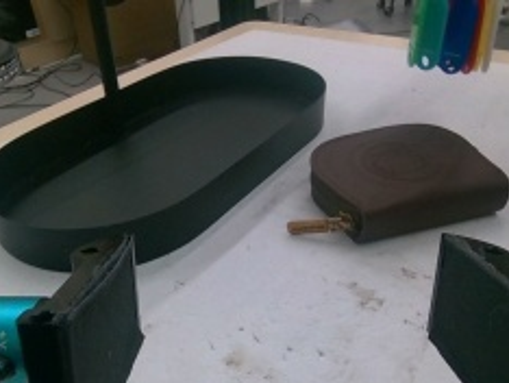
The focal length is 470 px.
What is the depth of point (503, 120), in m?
0.391
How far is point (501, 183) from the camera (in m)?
0.273
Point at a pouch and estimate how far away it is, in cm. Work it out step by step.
Pixel: (407, 181)
Endpoints: (314, 198), (488, 159)
Span in the image = √((488 - 314)² + (198 - 159)²) = 178 px
Real span ≈ 11.0 cm
Depth = focal length · real span / span in the image = 470 · 11.0 / 178 = 29.0 cm
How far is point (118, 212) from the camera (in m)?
0.306
